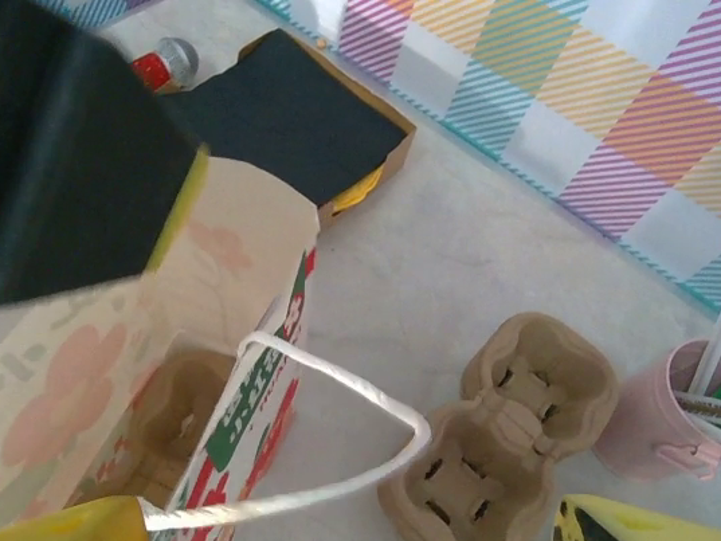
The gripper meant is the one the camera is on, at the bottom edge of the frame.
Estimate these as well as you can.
Q: In this wrist-cam shot, is the pink straw cup located at x=670, y=403 right of the fingers? (Y/N)
A: Y
Q: Would the pink straw cup located at x=670, y=403 remain out ahead of the end effector after it moves 60cm forward? (Y/N)
A: N
